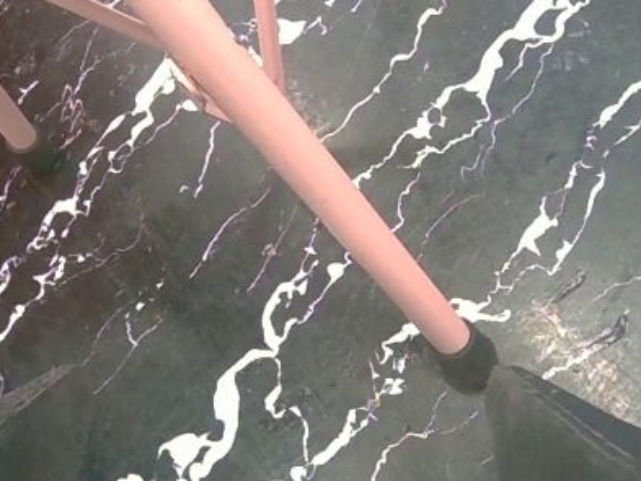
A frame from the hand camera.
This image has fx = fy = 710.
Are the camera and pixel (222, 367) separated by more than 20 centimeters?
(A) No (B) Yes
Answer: (B)
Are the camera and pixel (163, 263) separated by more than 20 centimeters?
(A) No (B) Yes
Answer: (B)
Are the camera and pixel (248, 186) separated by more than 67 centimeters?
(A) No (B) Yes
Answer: (A)
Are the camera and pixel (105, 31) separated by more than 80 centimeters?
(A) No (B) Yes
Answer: (A)
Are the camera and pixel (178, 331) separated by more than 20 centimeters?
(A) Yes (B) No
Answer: (A)
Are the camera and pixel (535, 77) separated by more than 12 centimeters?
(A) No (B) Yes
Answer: (B)
